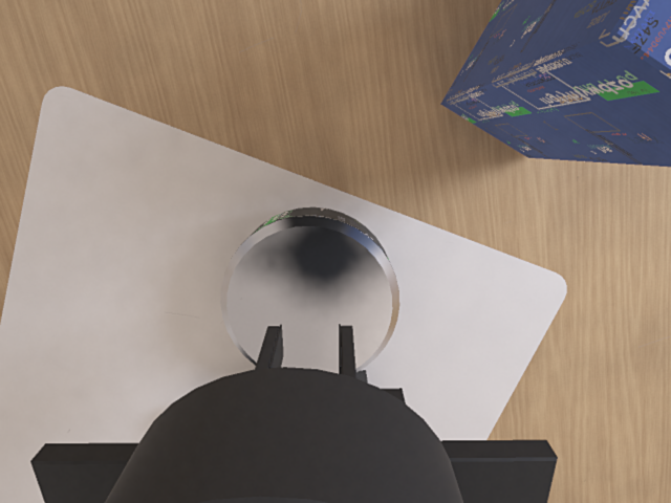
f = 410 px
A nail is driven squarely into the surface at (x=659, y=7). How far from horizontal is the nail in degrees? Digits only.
90

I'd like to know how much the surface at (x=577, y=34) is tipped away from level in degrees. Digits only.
90

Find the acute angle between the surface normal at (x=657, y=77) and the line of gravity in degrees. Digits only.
89

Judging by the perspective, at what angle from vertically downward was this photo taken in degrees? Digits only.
14

